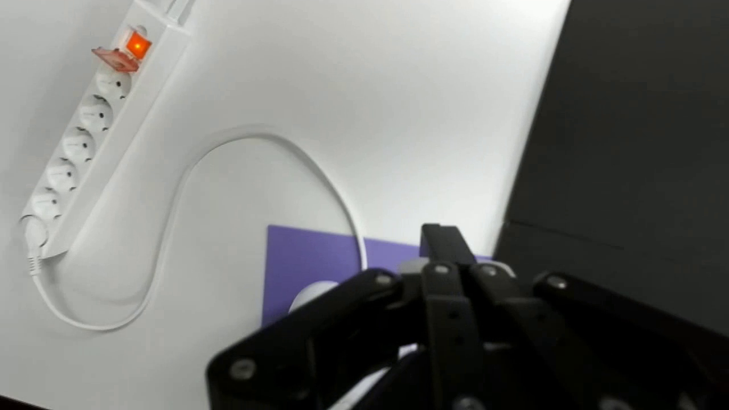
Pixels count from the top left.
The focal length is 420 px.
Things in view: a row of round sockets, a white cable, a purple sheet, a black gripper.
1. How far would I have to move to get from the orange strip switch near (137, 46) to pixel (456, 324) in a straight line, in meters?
~0.461 m
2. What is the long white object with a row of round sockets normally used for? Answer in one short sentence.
It is used to power several electrical devices from one wall outlet.
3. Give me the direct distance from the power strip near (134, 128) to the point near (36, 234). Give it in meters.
~0.165 m
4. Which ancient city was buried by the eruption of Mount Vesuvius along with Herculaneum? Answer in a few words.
Pompeii
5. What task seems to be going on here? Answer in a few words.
Working with a power strip and cable
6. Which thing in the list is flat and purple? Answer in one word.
Sheet
